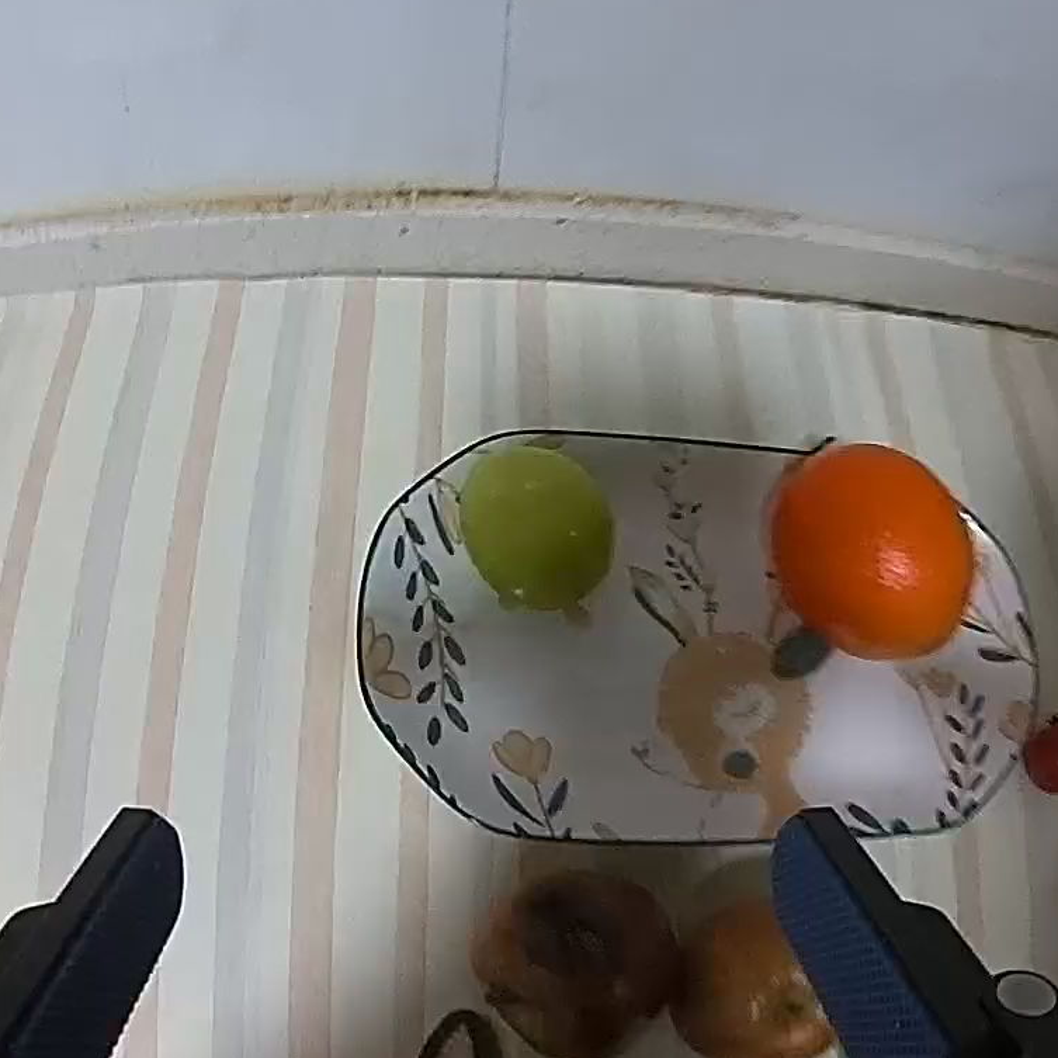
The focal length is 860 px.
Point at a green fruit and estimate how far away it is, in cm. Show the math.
Location: (538, 526)
Edge pixels: (535, 441), (535, 611)
Size in the image = 611 - 441 = 170 px
Real size ~ 5.9 cm
Distance = focal length * real size / size in the image = 860 * 5.9 / 170 = 29.8 cm
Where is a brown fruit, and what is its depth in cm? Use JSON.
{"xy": [576, 964], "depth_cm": 23.3}
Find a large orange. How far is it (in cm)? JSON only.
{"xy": [871, 551], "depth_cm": 27.1}
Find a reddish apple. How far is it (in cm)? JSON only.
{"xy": [749, 985], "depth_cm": 23.0}
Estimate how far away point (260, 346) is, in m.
0.38
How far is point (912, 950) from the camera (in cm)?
7.8
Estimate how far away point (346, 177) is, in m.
0.35
